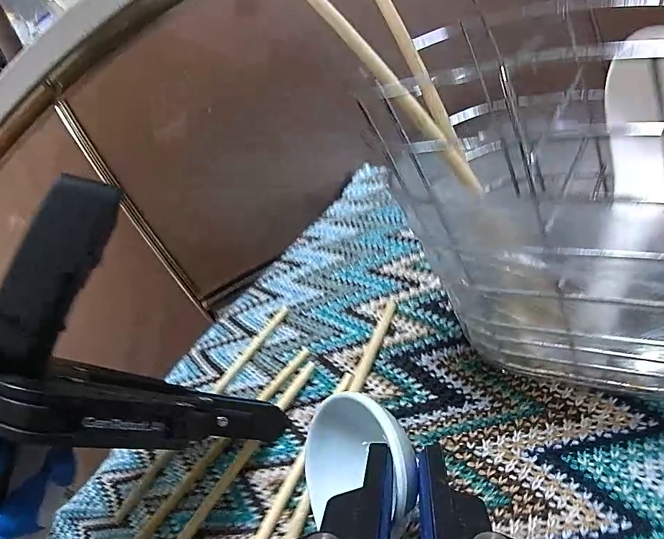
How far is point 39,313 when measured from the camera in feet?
0.461

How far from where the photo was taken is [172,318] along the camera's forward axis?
21.09 inches

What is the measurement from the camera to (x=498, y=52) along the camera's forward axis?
0.413 meters

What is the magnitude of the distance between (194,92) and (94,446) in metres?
0.376

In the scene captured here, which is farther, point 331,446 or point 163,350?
point 163,350

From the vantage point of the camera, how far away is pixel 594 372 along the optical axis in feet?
0.472

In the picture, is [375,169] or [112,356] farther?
[112,356]

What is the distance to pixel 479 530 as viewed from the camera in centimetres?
7.4

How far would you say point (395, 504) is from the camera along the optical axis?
0.316 ft

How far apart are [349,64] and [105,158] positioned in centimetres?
27.3

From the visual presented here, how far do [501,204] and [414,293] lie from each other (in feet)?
0.467

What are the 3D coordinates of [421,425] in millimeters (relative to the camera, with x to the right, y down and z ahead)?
(38, 68, 182)

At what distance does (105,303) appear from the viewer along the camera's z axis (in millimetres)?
514

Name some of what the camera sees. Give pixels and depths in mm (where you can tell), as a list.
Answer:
- pale blue ceramic spoon (347, 443): 131 mm
- wire basket (609, 286)

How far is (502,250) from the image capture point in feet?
0.442

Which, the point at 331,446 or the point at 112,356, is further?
the point at 112,356

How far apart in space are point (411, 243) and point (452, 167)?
0.179 meters

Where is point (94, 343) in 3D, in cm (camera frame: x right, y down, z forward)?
(-32.8, 8.5, 53.9)
